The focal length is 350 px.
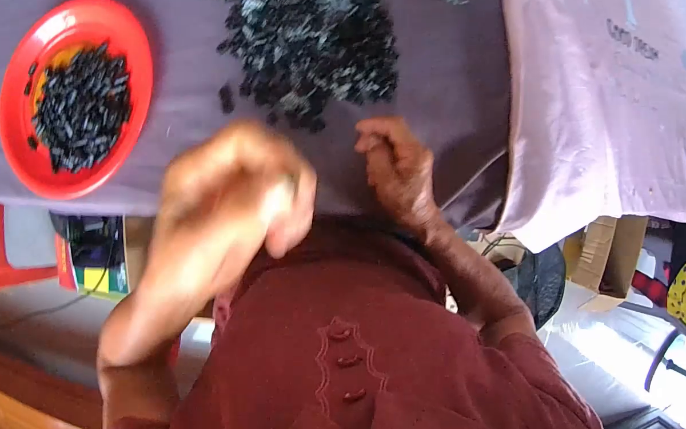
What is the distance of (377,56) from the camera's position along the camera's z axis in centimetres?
36.8

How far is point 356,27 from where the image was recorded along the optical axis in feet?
1.193

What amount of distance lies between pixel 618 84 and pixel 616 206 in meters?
0.211

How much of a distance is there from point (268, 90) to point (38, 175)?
0.328 meters

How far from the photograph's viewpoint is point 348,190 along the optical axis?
401 millimetres

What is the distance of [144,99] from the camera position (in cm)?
32.9

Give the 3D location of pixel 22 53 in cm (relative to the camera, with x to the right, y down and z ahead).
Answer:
(-43.1, -21.2, 29.0)

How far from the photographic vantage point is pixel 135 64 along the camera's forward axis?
1.092ft

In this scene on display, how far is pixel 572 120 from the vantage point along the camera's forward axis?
0.418 m

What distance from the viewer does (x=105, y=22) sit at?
1.048 ft

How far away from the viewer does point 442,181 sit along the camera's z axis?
421 millimetres

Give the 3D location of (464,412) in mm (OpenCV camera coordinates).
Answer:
(81, 128, 191)

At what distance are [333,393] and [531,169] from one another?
0.389 metres

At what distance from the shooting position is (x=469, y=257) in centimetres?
37.9

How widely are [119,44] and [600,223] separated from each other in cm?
118.8

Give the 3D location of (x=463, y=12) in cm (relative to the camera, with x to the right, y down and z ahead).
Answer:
(17.4, -26.6, 40.2)
